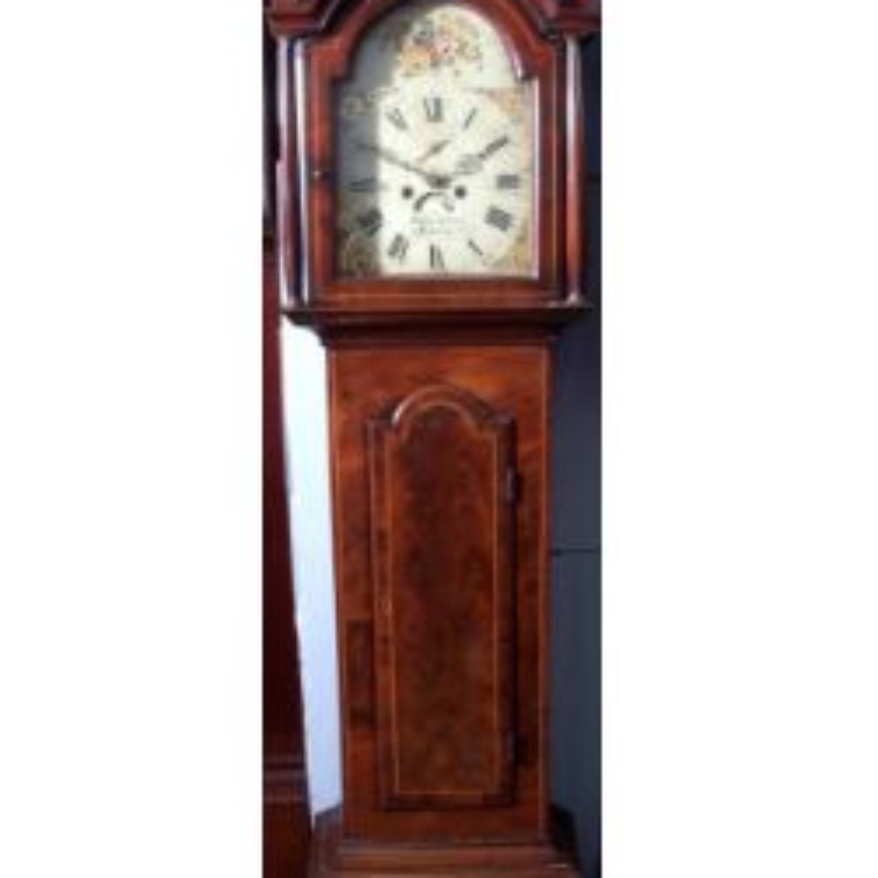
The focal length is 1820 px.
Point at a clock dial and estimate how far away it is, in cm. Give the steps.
Position in the image: (435, 152)
Endpoints: (432, 1), (439, 278)
Size in the image = √((439 − 432)² + (278 − 1)²) = 277 px
Real size ≈ 43.5 cm
Distance from the camera = focal length × real size ÷ size in the image = 1820 × 43.5 ÷ 277 = 285.8 cm
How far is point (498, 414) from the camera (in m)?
2.94
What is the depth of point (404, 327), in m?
2.91
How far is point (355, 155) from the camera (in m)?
2.87
